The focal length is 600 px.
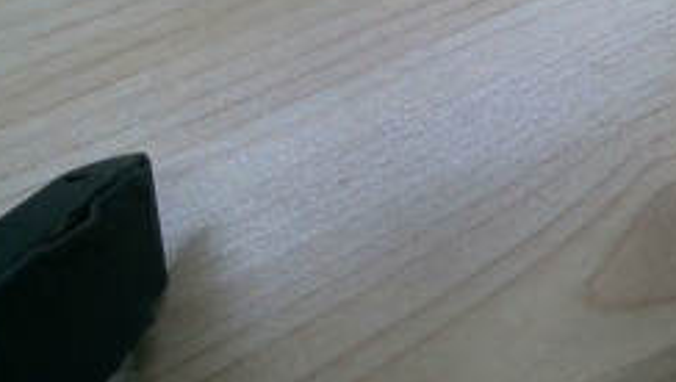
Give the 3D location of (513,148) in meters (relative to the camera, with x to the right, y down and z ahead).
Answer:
(0.032, -0.008, 0.105)

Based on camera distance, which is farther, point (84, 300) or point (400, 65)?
point (400, 65)

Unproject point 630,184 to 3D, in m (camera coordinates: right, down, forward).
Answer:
(0.051, -0.001, 0.101)

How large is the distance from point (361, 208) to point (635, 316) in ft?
0.155

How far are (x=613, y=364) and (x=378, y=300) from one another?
0.037m

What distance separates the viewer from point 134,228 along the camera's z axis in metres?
0.081

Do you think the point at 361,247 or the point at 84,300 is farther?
the point at 361,247

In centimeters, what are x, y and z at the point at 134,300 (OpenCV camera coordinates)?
(-2.6, 1.4, 8.2)

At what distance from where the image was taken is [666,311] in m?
0.093

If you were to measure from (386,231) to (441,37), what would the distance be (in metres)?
0.041

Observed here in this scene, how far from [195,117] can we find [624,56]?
8.2cm

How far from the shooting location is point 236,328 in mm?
98

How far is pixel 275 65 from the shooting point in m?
0.115

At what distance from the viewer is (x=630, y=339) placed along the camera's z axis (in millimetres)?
92

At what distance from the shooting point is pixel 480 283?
0.318 feet

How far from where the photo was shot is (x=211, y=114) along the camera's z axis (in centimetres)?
11.2

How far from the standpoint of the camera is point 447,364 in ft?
0.305

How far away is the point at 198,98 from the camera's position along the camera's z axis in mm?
114
